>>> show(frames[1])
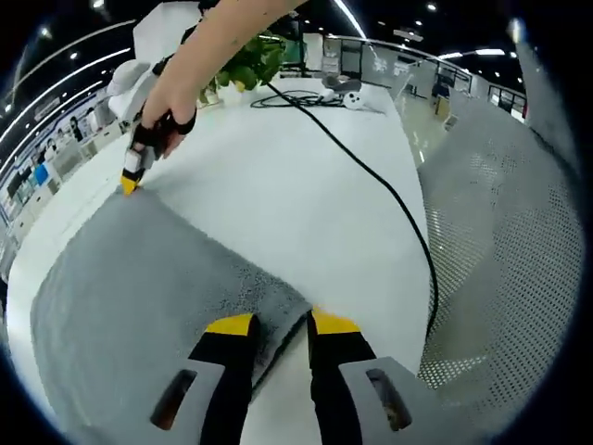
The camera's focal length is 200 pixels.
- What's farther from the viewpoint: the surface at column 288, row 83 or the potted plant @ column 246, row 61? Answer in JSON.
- {"estimate": "surface at column 288, row 83"}
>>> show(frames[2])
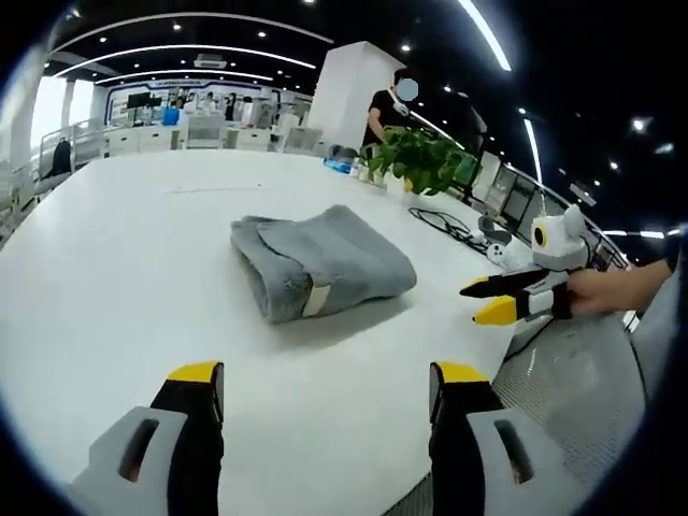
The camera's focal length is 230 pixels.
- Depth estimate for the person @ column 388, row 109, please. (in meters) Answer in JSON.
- {"estimate_m": 1.457}
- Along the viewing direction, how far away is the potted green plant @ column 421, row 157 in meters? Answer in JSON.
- {"estimate_m": 0.673}
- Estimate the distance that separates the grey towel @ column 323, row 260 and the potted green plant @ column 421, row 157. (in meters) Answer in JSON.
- {"estimate_m": 0.641}
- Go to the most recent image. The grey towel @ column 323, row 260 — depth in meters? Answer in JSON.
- {"estimate_m": 0.227}
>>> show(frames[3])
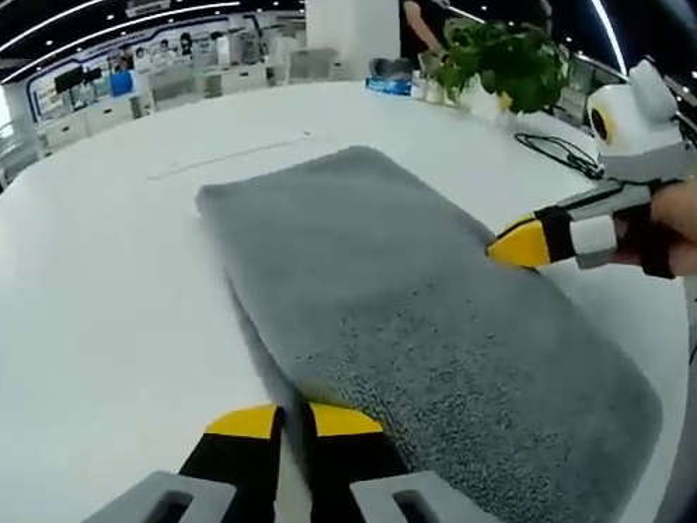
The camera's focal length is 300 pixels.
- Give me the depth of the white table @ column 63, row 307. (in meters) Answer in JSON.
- {"estimate_m": 0.143}
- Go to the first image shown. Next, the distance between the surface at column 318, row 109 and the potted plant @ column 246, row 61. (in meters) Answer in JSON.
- {"estimate_m": 0.299}
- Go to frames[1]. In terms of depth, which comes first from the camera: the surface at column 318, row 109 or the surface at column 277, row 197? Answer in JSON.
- {"estimate": "surface at column 277, row 197"}
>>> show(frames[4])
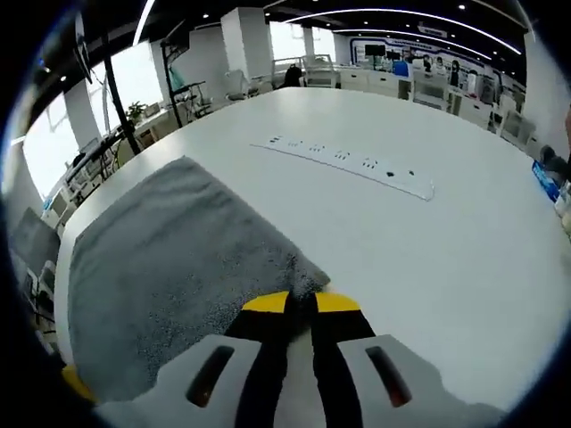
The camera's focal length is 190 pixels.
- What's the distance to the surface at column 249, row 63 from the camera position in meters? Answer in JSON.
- {"estimate_m": 3.158}
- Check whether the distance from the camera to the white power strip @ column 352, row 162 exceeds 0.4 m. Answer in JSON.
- {"estimate": false}
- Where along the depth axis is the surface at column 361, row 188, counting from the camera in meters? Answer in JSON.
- {"estimate_m": 0.200}
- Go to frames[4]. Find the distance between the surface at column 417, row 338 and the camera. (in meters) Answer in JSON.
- {"estimate_m": 0.086}
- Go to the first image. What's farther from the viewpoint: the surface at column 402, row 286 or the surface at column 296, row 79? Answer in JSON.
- {"estimate": "surface at column 296, row 79"}
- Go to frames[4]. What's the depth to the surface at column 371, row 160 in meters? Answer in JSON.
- {"estimate_m": 0.242}
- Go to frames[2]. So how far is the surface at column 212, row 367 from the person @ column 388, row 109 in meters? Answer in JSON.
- {"estimate_m": 1.902}
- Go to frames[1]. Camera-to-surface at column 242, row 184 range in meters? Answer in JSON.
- {"estimate_m": 0.235}
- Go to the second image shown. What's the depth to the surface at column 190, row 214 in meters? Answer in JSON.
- {"estimate_m": 0.325}
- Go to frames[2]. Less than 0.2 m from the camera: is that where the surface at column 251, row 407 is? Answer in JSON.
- {"estimate": true}
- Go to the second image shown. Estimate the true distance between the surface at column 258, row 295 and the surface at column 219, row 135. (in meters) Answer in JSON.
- {"estimate_m": 2.748}
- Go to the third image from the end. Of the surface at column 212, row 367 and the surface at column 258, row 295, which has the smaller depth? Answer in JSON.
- {"estimate": "surface at column 212, row 367"}
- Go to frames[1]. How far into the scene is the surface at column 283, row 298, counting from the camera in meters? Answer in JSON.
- {"estimate_m": 0.125}
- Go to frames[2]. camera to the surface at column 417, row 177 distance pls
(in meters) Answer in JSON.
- {"estimate_m": 0.687}
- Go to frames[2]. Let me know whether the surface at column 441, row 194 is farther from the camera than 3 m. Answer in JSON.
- {"estimate": false}
